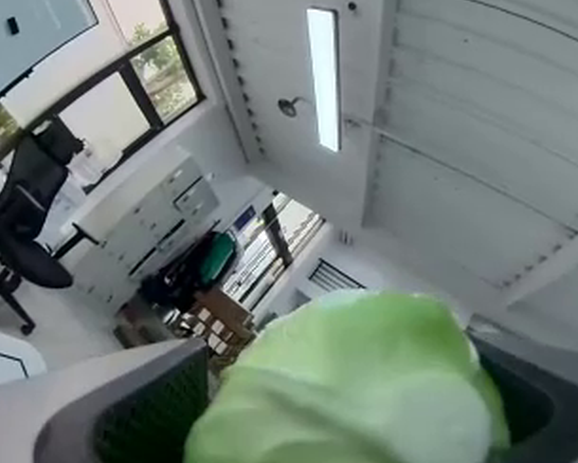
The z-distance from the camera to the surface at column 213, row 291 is 13.0 ft.
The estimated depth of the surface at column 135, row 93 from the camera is 8.7 ft.
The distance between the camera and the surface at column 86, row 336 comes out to 7.1 ft.
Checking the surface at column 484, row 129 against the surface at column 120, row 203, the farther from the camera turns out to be the surface at column 120, row 203.
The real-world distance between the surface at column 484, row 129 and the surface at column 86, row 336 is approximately 11.4 ft.
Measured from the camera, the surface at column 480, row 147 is 5.7 ft away.
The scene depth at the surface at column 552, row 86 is 3.6 ft.
